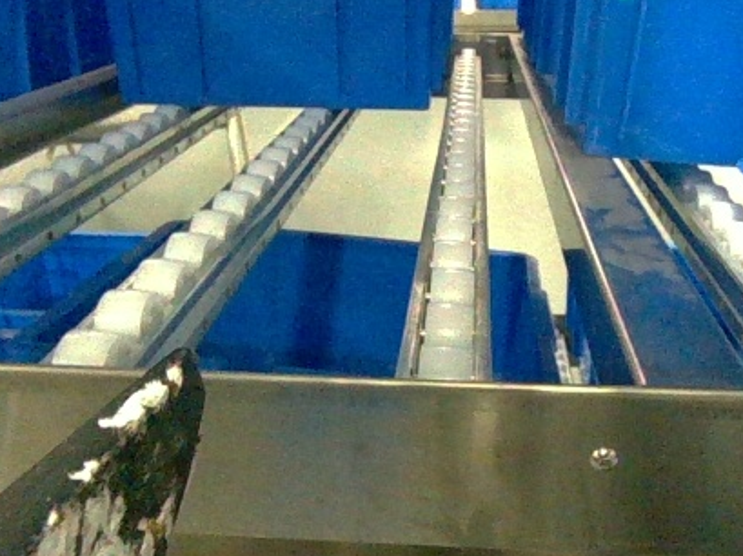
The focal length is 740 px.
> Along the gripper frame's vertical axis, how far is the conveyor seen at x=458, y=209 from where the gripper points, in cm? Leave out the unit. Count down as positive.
17
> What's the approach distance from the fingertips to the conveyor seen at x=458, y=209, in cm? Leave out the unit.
33
